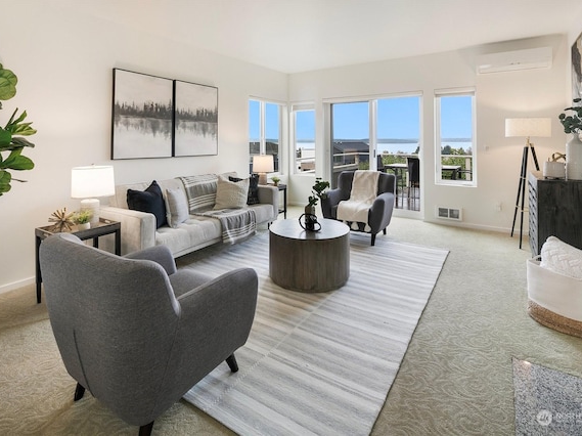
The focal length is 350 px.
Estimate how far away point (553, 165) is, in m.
3.426
